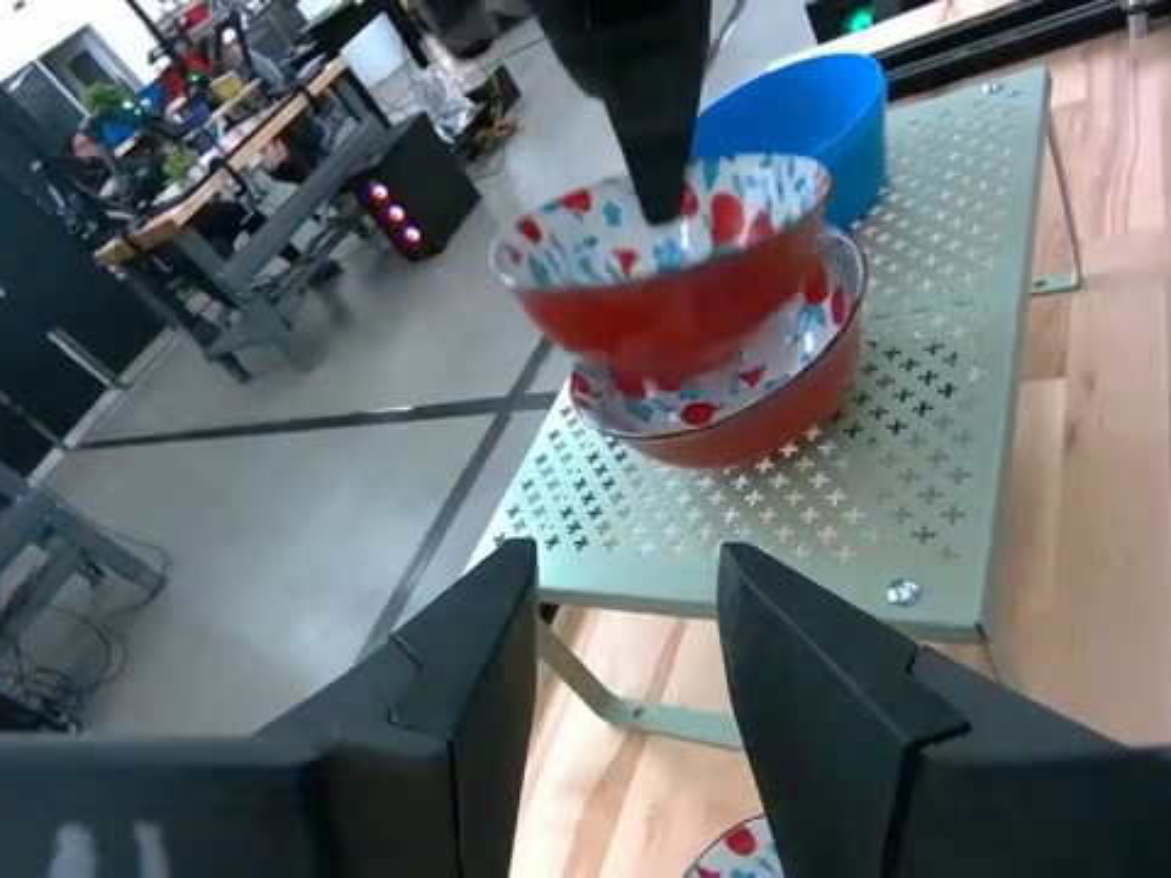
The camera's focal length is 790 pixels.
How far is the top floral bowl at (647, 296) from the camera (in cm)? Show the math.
Actual size ≈ 9.5 cm
Opposite edges: (525, 307), (816, 244)
Size in pixels = √((816 − 525)² + (307 − 244)²) = 298 px
Distance = focal length × actual size / size in pixels = 790 × 9.5 / 298 = 25.2 cm
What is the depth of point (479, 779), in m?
0.066
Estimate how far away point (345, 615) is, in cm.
208.8
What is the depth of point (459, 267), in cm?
342.6
